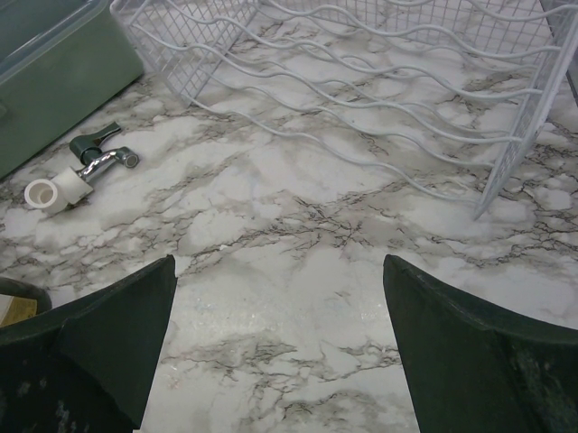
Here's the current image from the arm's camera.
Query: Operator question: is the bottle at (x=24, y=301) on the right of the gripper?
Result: no
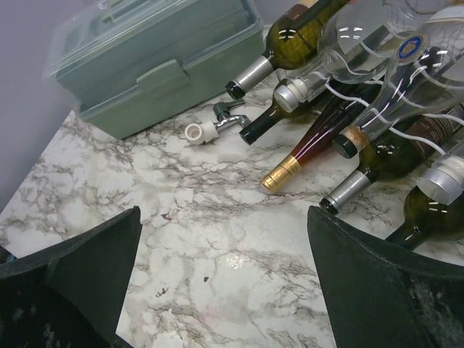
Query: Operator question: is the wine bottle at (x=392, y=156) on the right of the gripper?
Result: yes
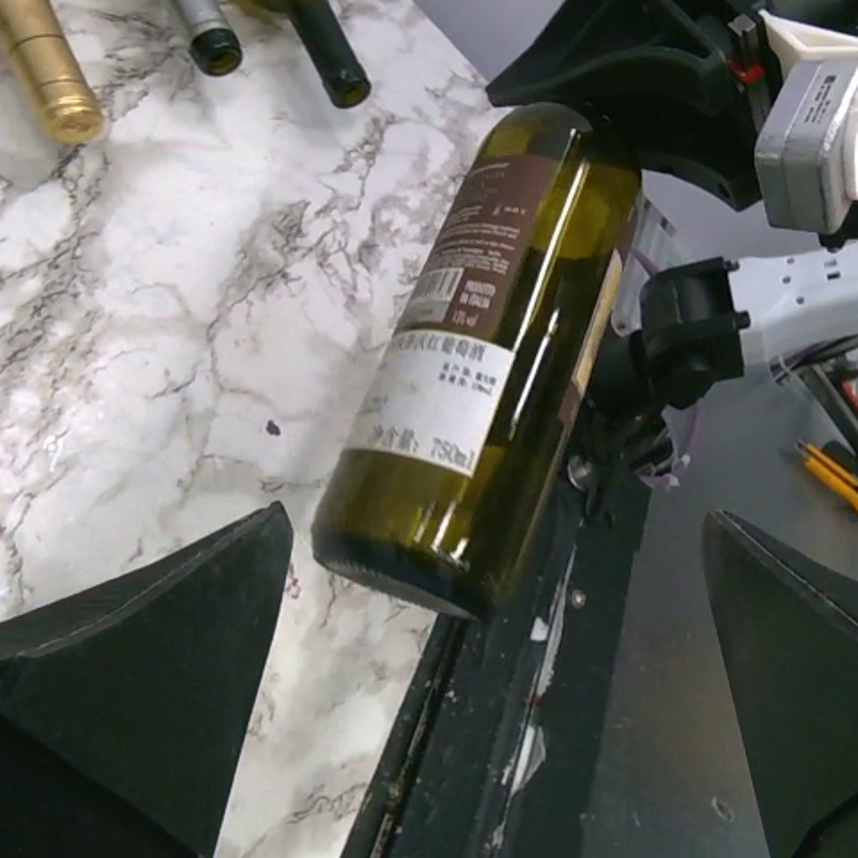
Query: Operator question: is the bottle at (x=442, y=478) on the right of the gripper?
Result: no
